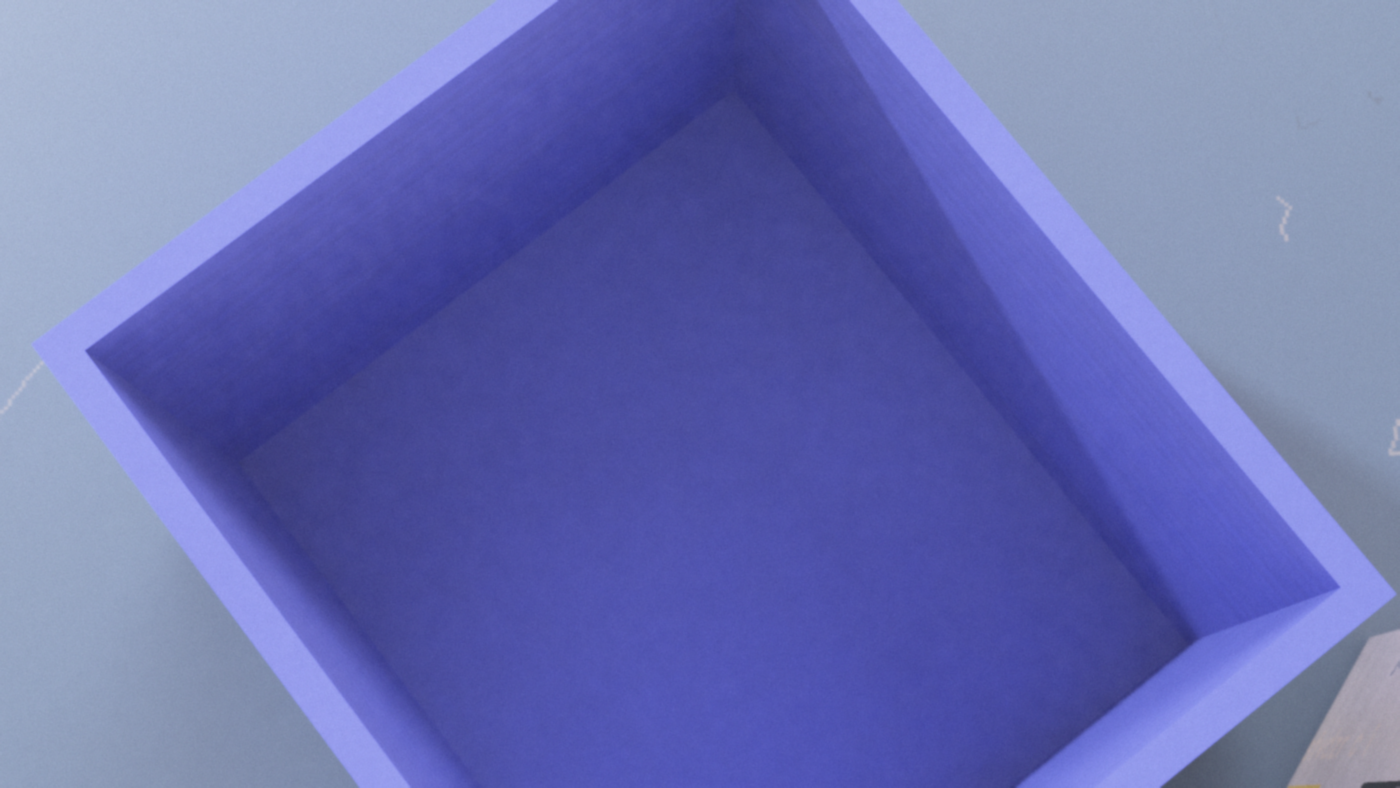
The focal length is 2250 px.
<question>If I'm looking through this camera, how far away is pixel column 564, row 755?</question>
<answer>roughly 0.320 m</answer>
<question>Which of these is closer to the viewer: pixel column 1181, row 399 or pixel column 395, row 547?</question>
<answer>pixel column 1181, row 399</answer>
<question>Pixel column 723, row 744 and pixel column 1181, row 399: distance?</question>
<answer>roughly 0.101 m</answer>
